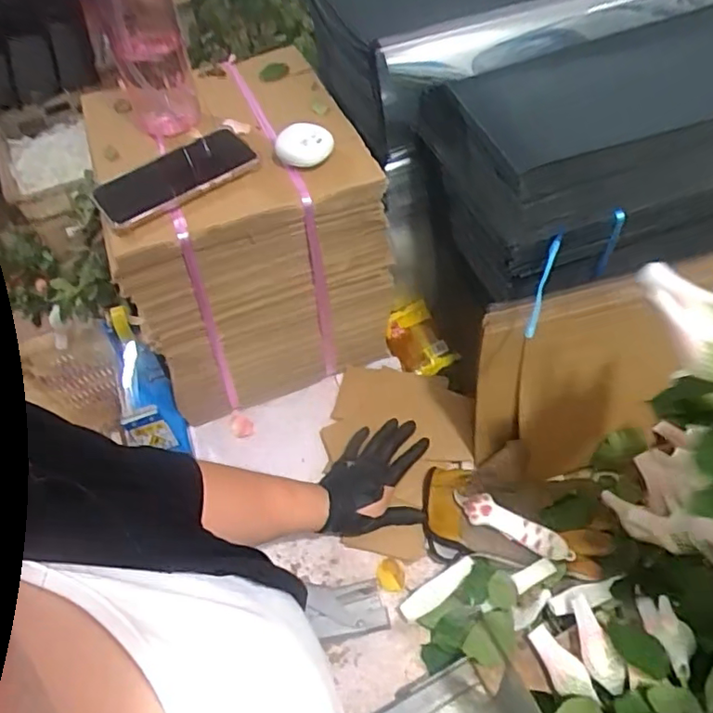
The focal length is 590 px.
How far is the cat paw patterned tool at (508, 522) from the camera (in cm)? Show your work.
Opposite edges: (454, 497), (575, 554)
Actual span parallel to the image plane ~ 14.3 cm
Span in pixels = sqrt((575 - 454)**2 + (554 - 497)**2) = 134 px
Depth = focal length * actual span / span in pixels = 590 * 14.3 / 134 = 63.0 cm
